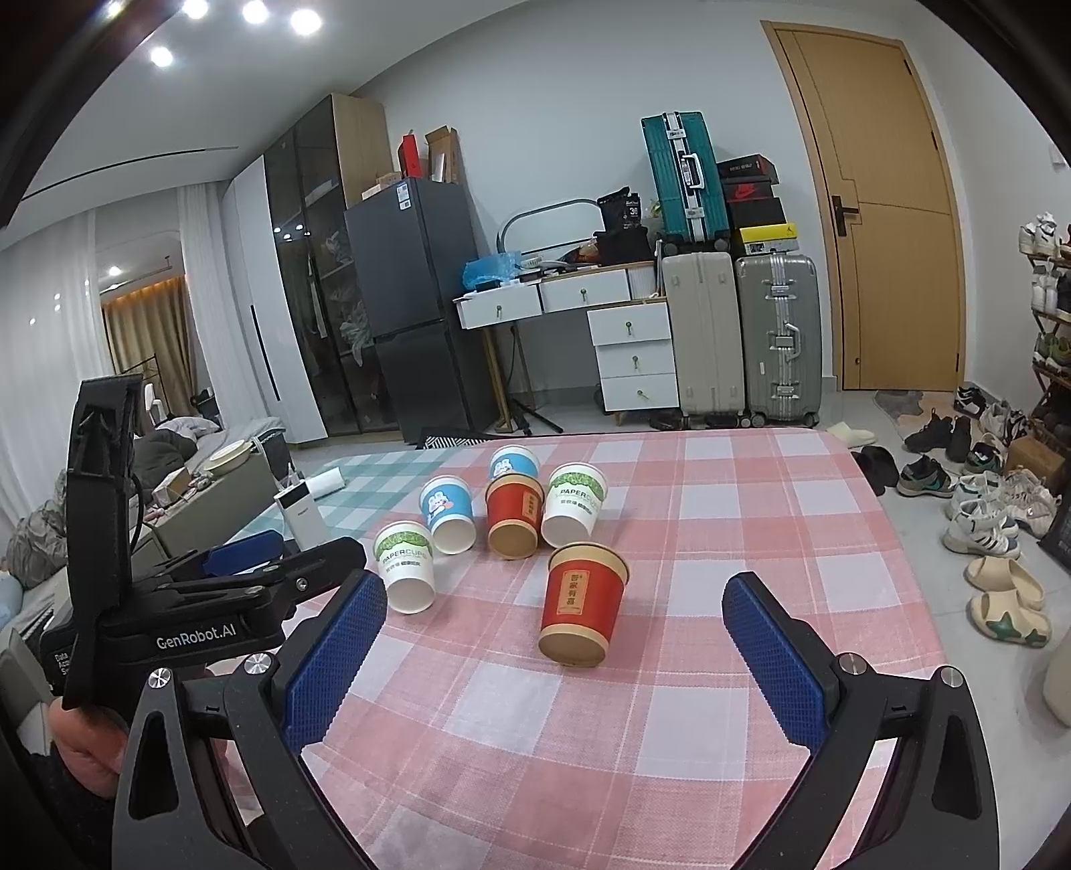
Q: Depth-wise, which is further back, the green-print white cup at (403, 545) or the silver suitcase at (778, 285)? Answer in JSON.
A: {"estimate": "silver suitcase"}
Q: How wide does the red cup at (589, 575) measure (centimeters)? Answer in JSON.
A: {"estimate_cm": 5.8}
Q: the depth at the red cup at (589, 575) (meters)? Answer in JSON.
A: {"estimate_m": 0.313}
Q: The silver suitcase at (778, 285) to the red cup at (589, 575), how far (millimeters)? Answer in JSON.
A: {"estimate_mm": 1594}
